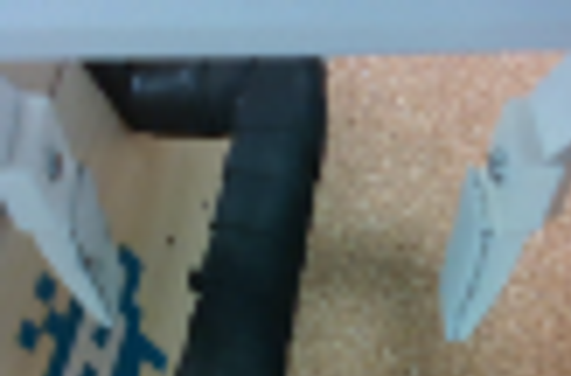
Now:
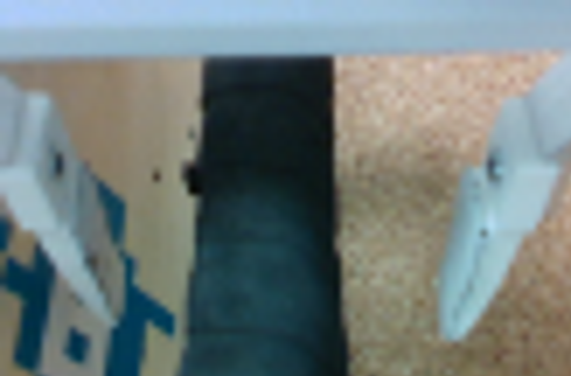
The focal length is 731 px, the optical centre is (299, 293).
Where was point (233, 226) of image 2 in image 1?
[216, 331]
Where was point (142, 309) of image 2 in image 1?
[141, 349]
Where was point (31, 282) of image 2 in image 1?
[63, 326]
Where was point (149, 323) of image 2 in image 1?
[145, 361]
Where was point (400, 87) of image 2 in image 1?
[387, 182]
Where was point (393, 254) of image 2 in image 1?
[355, 325]
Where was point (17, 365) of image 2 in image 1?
out of view
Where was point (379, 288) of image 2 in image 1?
[338, 352]
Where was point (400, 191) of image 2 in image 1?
[370, 272]
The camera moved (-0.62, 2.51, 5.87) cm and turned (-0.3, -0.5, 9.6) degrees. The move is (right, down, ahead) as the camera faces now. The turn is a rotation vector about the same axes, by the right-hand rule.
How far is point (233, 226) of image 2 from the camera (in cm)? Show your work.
Match in image 1: (216, 331)
Lens distortion: small
With the camera's turn undone = (216, 331) rotated by (0.3, 0.5, -9.6) degrees = (230, 340)
Shift in y = 340 - 226 = 114 px
Pixels from centre = 340 - 293 = 47 px
Depth = (focal length × move down - pixels from centre × move ahead) / shift = (731 × 2.51 - 47 × 5.87) / 114 = (1834.81 - 275.89) / 114 = 1558.92 / 114 = 13.7 cm
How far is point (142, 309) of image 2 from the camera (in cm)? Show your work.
Match in image 1: (141, 349)
Lens distortion: small
With the camera's turn undone = (141, 349) rotated by (0.3, 0.5, -9.6) degrees = (159, 370)
Shift in y = 370 - 309 = 61 px
Pixels from centre = 370 - 293 = 77 px
Depth = (focal length × move down - pixels from centre × move ahead) / shift = (731 × 2.51 - 77 × 5.87) / 61 = (1834.81 - 451.99) / 61 = 1382.82 / 61 = 22.7 cm
